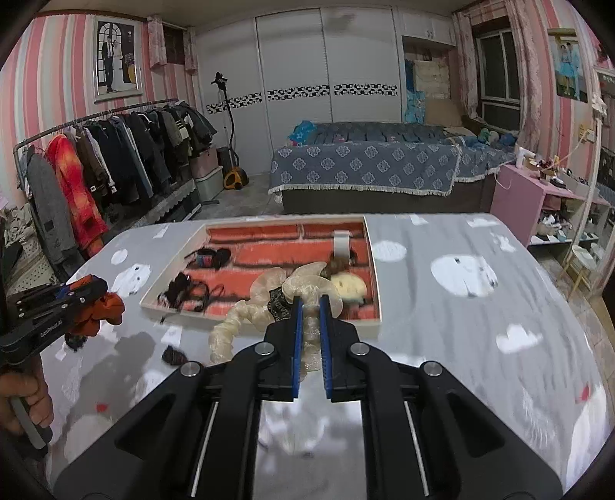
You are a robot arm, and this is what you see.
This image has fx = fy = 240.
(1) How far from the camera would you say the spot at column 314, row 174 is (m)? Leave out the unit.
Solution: 1.46
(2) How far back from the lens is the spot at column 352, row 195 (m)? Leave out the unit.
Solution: 1.52
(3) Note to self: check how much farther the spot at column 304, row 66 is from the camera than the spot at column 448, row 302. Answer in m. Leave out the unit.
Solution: 2.34
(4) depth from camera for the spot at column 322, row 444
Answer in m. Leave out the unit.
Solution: 0.15
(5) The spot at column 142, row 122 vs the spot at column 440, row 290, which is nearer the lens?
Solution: spot at column 440, row 290
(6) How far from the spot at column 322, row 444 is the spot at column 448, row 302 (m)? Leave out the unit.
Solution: 0.22
